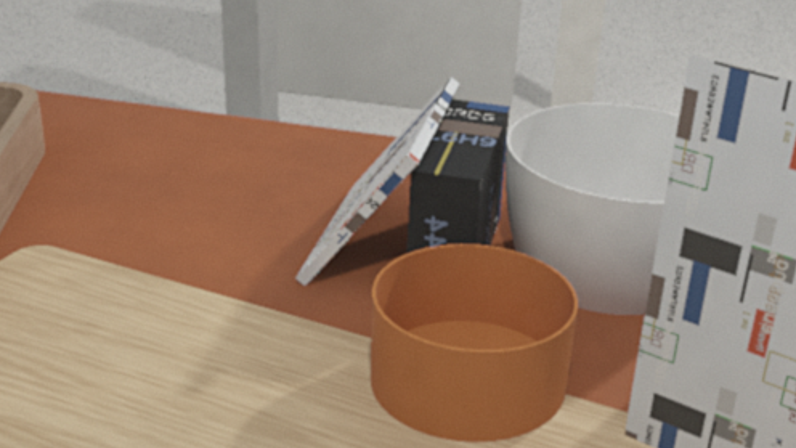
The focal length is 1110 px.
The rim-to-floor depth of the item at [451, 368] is 4.0 centimeters.
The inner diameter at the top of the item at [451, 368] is 8.4 centimeters.
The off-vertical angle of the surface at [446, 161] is 90 deg.
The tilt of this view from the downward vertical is 62 deg.
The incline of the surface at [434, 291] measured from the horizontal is 90 deg.
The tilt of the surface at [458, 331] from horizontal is 0 deg.
